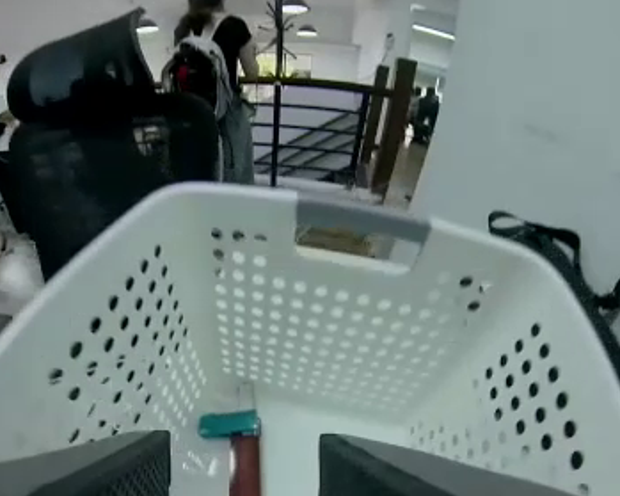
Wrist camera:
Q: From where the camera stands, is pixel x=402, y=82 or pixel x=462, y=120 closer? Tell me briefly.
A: Of pixel x=462, y=120 and pixel x=402, y=82, the one nearer the lens is pixel x=462, y=120.
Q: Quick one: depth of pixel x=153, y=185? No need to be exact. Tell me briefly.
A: Along the camera's viewing axis, pixel x=153, y=185 is 43 centimetres out.
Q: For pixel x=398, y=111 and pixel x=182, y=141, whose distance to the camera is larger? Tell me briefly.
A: Of pixel x=398, y=111 and pixel x=182, y=141, the one with the larger depth is pixel x=398, y=111.
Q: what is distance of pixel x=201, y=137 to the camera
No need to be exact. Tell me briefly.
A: Along the camera's viewing axis, pixel x=201, y=137 is 39 centimetres out.
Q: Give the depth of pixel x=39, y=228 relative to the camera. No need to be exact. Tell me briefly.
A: Pixel x=39, y=228 lies at roughly 43 centimetres from the camera.
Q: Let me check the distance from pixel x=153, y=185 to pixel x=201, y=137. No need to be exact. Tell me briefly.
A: The straight-line distance between pixel x=153, y=185 and pixel x=201, y=137 is 13 centimetres.
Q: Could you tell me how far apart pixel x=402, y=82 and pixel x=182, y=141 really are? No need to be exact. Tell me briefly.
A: Pixel x=182, y=141 lies at a distance from pixel x=402, y=82 of about 221 centimetres.
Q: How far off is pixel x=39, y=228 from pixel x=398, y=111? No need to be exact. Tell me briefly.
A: Pixel x=39, y=228 lies at a distance from pixel x=398, y=111 of about 243 centimetres.
